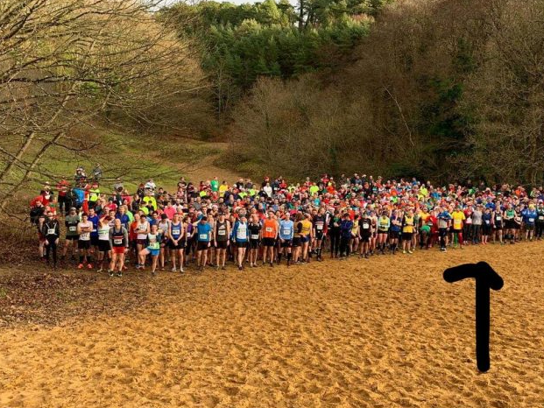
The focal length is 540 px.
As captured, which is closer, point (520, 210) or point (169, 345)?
point (169, 345)

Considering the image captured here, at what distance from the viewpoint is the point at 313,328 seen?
10758 mm

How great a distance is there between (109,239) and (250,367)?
8937mm

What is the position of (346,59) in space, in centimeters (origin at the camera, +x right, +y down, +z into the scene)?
(731, -1415, 5220)

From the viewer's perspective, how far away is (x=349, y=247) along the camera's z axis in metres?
19.8

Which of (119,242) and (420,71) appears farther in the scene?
(420,71)

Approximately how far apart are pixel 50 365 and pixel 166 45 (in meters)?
7.57

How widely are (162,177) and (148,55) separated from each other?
2.92 meters

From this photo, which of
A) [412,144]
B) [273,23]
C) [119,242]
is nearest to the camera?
[119,242]

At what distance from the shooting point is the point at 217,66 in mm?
49057

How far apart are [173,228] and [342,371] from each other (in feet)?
30.1

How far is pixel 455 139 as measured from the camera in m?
37.3

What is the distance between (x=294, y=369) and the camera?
345 inches

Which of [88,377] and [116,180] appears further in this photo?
[116,180]

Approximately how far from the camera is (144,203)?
63.2 feet

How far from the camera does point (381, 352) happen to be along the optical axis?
367 inches

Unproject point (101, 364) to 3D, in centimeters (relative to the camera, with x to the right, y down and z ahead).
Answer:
(-278, 264, 927)

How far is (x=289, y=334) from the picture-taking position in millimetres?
10502

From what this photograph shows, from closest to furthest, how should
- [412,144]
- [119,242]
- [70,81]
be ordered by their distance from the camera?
[70,81] < [119,242] < [412,144]

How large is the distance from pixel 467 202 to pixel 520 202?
7.89 feet

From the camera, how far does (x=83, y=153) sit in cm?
1278

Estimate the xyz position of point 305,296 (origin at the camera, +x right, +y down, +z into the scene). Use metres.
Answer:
(0.84, 2.28, 13.45)

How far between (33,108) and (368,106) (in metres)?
33.5
